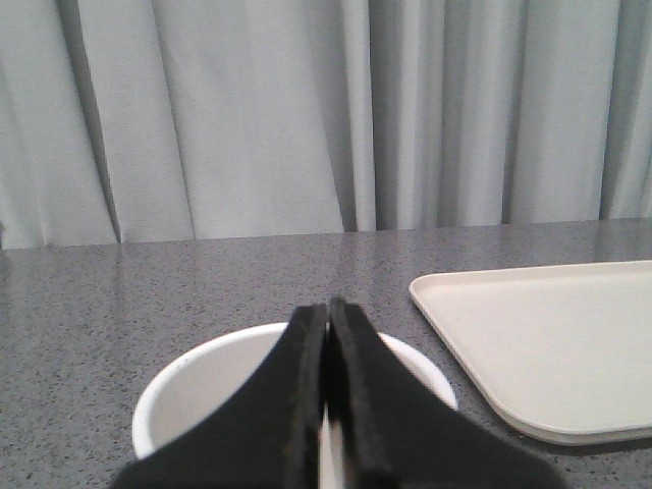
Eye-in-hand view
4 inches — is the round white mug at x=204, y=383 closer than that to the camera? No
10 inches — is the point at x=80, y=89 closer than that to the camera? No
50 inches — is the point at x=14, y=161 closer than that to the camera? Yes
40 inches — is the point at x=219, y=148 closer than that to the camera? Yes
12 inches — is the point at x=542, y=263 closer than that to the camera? No
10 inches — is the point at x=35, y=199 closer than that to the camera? No
